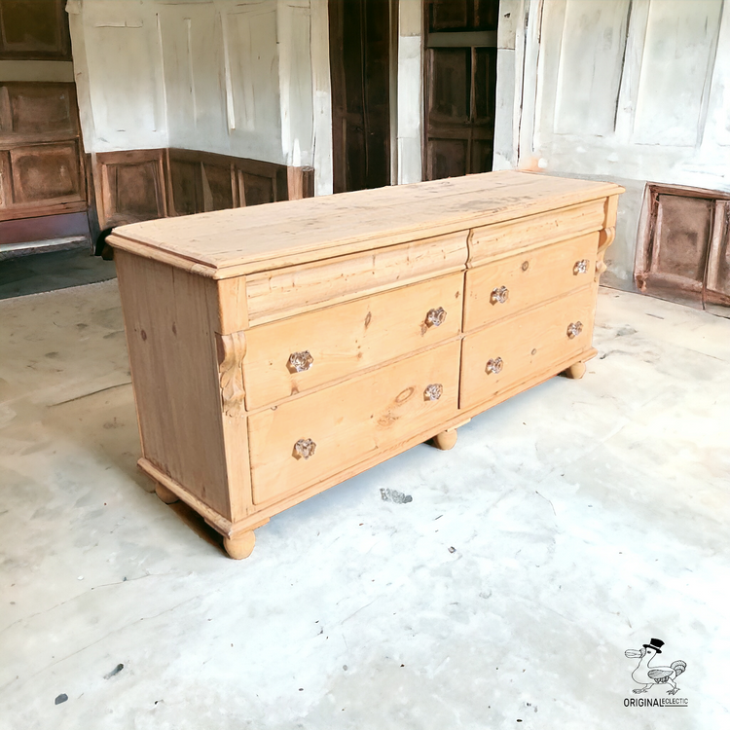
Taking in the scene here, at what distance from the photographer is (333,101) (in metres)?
6.35

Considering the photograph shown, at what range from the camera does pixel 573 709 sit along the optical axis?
1.63 m

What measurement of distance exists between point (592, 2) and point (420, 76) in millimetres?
1273

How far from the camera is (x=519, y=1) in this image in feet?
14.9

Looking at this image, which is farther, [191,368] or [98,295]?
[98,295]

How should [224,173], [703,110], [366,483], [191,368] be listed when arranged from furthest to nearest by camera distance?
1. [224,173]
2. [703,110]
3. [366,483]
4. [191,368]

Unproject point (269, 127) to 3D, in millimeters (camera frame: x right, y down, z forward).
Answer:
(-720, -1788, 5250)

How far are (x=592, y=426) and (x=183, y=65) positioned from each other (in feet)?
15.8

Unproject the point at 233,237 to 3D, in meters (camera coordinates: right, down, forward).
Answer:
(-0.39, -0.37, 2.06)

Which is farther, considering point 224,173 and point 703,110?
point 224,173

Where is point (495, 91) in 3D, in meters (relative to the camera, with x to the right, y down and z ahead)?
(0.91, -1.90, 4.85)

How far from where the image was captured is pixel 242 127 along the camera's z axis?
5531mm

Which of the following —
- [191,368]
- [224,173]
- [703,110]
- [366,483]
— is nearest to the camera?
[191,368]

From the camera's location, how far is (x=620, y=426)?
2957mm

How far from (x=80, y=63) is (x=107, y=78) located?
0.24 meters

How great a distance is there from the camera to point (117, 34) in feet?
19.4

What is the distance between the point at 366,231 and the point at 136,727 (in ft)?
4.79

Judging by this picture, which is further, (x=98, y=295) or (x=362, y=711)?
(x=98, y=295)

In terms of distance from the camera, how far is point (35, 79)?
5.64 m

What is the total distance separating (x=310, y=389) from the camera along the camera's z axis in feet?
7.03

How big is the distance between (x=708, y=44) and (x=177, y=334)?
3.63m

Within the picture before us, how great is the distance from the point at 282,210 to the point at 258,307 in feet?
2.26

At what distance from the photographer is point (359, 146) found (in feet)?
20.9
